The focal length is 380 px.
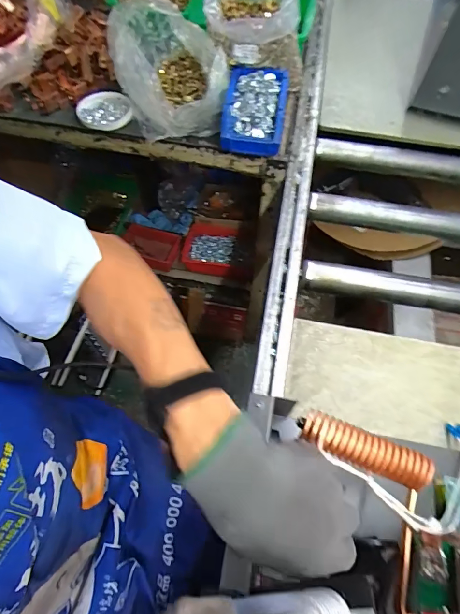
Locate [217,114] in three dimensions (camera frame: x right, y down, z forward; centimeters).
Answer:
(-2.1, -32.7, 64.2)

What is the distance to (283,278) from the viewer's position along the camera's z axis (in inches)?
22.67

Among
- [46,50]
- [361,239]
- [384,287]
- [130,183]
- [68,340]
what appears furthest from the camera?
[130,183]

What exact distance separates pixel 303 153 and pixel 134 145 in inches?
12.11

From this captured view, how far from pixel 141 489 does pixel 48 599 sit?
0.460ft

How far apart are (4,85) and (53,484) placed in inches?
27.35

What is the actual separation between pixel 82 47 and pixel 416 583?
91.5 centimetres

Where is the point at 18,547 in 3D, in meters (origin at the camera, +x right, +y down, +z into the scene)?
(-0.176, 0.200, 0.314)

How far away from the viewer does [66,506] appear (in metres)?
0.420

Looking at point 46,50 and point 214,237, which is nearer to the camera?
point 46,50

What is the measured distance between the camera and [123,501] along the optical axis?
482 millimetres

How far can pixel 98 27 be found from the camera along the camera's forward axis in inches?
27.81

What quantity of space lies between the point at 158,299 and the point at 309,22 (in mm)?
713

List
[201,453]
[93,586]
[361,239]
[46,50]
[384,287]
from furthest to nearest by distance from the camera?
[361,239]
[46,50]
[384,287]
[93,586]
[201,453]

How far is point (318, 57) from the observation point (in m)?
0.826

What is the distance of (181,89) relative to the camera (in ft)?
2.237

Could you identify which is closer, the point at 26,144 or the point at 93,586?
the point at 93,586

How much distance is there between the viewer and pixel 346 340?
522 millimetres

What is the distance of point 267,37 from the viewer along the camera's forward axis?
602 mm

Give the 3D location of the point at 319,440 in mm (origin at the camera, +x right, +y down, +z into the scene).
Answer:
(79, 117, 331)

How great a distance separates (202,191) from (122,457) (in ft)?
2.489

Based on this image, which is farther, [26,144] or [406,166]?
[26,144]

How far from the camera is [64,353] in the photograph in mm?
1016
